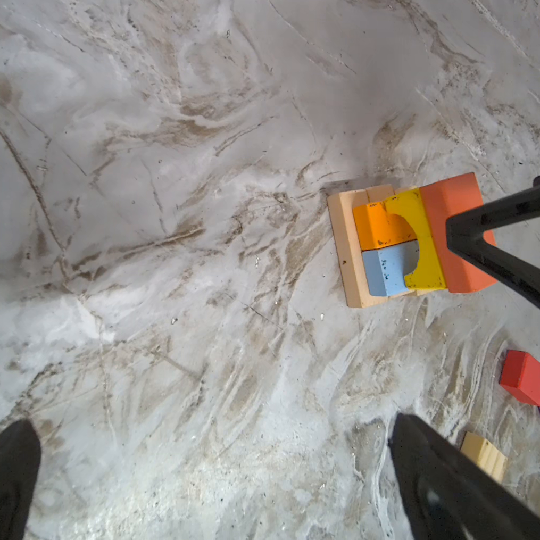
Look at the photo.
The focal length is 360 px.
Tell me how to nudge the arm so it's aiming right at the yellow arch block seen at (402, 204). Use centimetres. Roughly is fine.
right: 12 centimeters, up: 0 centimeters

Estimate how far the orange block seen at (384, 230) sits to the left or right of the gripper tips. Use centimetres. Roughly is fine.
right: 11 centimeters

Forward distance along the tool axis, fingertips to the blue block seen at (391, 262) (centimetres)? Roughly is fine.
14 centimeters

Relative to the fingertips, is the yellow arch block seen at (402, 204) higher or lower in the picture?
higher

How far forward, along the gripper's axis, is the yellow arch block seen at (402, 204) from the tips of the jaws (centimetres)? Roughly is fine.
15 centimeters

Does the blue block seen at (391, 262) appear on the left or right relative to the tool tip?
right

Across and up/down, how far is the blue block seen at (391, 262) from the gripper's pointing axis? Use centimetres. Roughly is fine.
right: 11 centimeters, down: 3 centimeters

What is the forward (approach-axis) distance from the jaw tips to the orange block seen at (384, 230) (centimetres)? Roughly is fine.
15 centimeters

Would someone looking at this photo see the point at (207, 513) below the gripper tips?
yes

